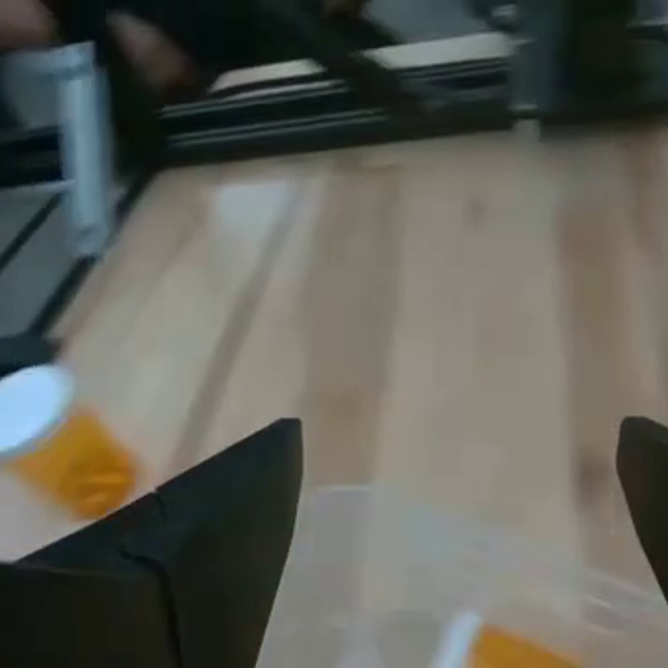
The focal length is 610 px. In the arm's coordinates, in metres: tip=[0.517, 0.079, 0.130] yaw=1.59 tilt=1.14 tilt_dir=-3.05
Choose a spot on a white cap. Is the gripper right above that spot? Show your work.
White cap: at (21, 407)
Spot straight below the gripper: (495, 635)
Error right in the image ≈ -0.183 m
Error up in the image ≈ 0.091 m
Image right, in the arm's axes = (cos(yaw), sin(yaw)) = (cos(1.59), sin(1.59)) = (-0.019, 1.000)
Image up, in the arm's axes = (-sin(yaw), cos(yaw)) = (-1.000, -0.019)
Move = error right × image right + error up × image up = -0.183 × (-0.019, 1.000) + 0.091 × (-1.000, -0.019) = (-0.088, -0.185) m
Goal = tip + move = (0.517, 0.079) + (-0.088, -0.185) = (0.429, -0.106) m
Length of the move = √((-0.088)² + (-0.185)²) = 0.205 m
Lined up (within 0.02 m)? 0.205 ≥ 0.02, so no
